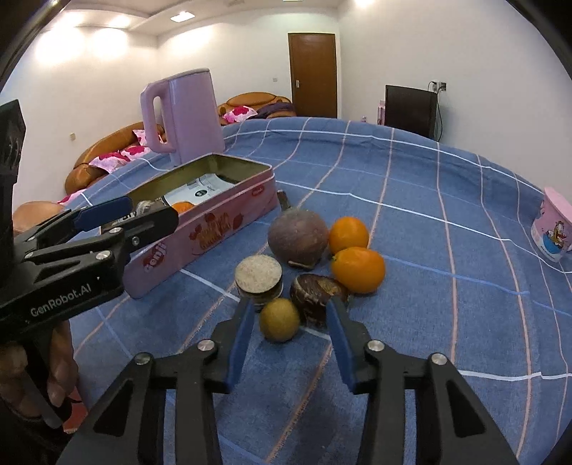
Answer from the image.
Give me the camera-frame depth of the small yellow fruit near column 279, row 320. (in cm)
The small yellow fruit near column 279, row 320 sits about 12.5 centimeters away.
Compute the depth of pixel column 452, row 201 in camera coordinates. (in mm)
It's 257 millimeters away.
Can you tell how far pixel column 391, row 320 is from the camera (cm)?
Estimated at 13.9 centimeters.
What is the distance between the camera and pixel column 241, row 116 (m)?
That's 2.948 meters.
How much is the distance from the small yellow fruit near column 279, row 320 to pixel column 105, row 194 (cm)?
approx 48.0 centimeters
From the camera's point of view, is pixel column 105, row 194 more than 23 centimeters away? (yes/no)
Yes.
